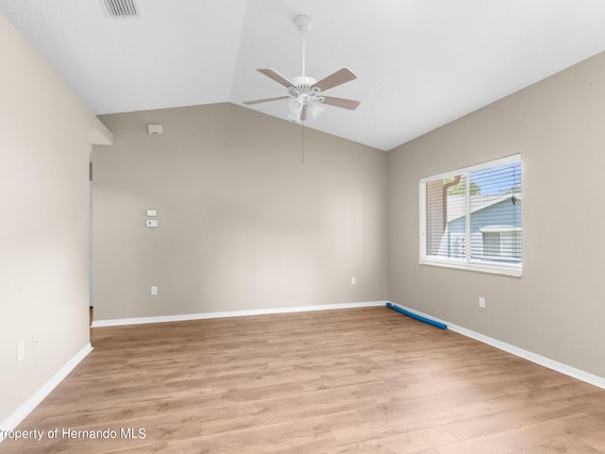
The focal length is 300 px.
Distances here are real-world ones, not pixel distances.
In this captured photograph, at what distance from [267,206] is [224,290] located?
144 centimetres

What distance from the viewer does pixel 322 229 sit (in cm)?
497

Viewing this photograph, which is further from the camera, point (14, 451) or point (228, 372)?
point (228, 372)

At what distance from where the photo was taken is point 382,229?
533cm

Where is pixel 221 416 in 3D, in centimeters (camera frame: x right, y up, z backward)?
(-55, -128, -201)

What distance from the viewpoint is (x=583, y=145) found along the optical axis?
2631 mm

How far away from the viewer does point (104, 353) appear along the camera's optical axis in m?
3.06

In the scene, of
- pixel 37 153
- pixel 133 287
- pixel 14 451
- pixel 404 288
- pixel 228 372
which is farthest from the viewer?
pixel 404 288

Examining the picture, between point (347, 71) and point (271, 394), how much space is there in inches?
96.3

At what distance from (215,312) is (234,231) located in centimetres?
124

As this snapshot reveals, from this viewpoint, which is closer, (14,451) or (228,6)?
(14,451)

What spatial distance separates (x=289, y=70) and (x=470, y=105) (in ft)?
7.01

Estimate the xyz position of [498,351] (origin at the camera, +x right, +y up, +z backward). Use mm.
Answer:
(2052, -1308, -3211)

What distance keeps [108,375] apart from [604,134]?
4.62 metres

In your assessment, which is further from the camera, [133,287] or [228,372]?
[133,287]

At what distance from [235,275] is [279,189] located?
151 centimetres

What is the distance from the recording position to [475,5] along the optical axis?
220 centimetres

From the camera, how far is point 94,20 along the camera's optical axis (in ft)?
7.37

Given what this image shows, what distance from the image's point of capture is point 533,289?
9.87 ft

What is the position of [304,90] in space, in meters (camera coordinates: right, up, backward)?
(0.01, 1.10, -2.41)

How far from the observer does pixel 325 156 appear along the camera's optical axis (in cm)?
502

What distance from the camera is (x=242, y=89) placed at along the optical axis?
13.2 ft

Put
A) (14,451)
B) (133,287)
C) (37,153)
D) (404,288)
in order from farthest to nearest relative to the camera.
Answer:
(404,288) > (133,287) > (37,153) > (14,451)
